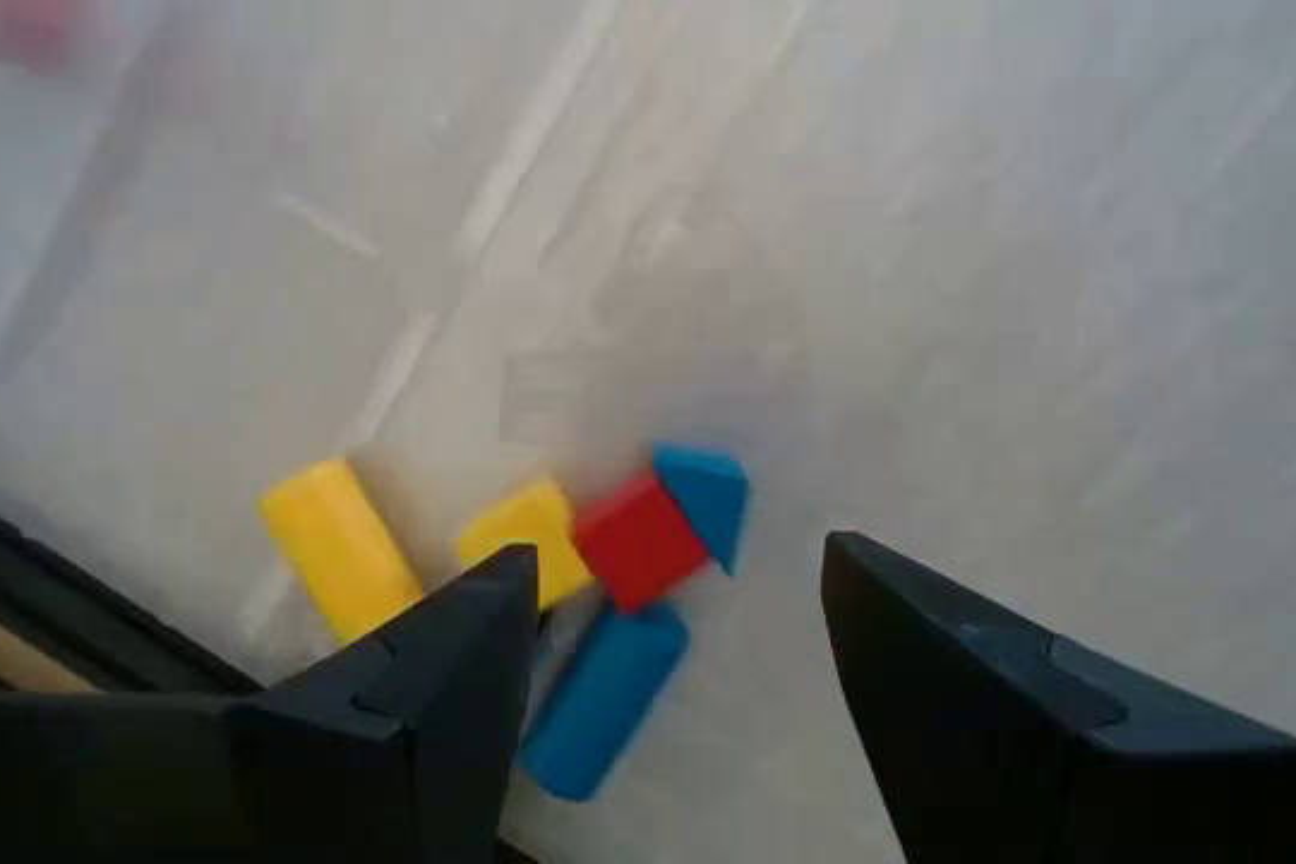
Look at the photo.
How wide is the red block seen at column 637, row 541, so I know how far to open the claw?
I'd say 1.1 in.
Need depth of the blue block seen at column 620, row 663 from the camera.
I'd estimate 8.8 in.
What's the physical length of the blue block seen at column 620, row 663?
I'd guess 2.5 in.
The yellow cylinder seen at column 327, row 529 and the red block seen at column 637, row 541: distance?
Just about 3.5 in.
